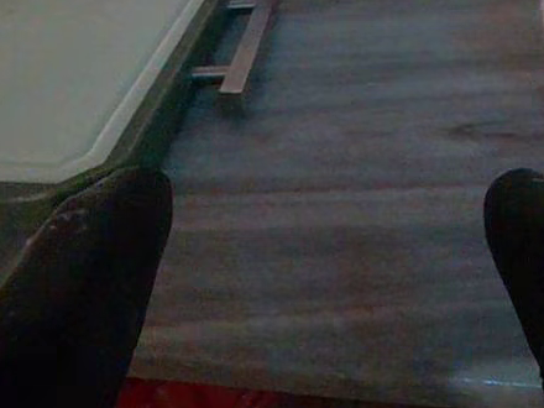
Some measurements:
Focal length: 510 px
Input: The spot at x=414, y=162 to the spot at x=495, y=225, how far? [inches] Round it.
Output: 4
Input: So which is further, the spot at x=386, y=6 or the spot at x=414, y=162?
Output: spot at x=386, y=6
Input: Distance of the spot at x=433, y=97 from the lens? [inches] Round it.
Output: 9
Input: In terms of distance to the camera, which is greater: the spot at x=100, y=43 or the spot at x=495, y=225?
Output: spot at x=100, y=43
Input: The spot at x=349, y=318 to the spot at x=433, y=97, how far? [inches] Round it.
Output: 5
